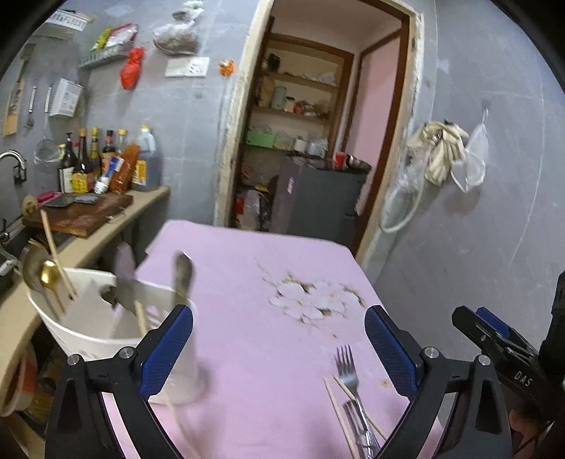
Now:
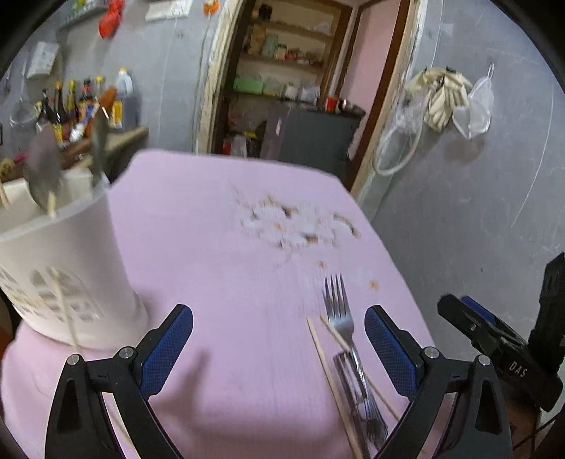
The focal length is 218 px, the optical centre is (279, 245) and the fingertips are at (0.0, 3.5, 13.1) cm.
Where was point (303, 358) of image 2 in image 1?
[321, 405]
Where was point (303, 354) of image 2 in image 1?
[321, 403]
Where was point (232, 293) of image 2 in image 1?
[267, 361]
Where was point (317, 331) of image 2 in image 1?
[331, 386]
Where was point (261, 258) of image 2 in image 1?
[286, 333]
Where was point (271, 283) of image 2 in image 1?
[296, 353]
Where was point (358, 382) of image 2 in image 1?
[361, 421]
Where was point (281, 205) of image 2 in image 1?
[300, 283]
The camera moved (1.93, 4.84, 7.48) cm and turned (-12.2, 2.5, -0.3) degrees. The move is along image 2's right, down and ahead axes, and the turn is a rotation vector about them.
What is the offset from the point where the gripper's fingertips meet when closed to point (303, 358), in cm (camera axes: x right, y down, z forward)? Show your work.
Same point in image 1: (321, 405)
Lens distortion: too large to triangulate
Estimated depth ≈ 16.9 cm
Right of the camera ≈ 2.1 cm
Down from the camera ≈ 9.7 cm
Offset = (right, down, depth) − fingertips = (2.1, 9.7, 16.9) − (0.0, 3.5, 13.1) = (2.1, 6.2, 3.8) cm
Between the fingers? no
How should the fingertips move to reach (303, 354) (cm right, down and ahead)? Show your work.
Same point in image 1: (321, 403)
Lens distortion: too large to triangulate
Estimated depth ≈ 17.2 cm
Right of the camera ≈ 2.1 cm
Down from the camera ≈ 9.5 cm
Offset = (right, down, depth) − fingertips = (2.1, 9.5, 17.2) − (0.0, 3.5, 13.1) = (2.1, 6.0, 4.1) cm
Between the fingers? no
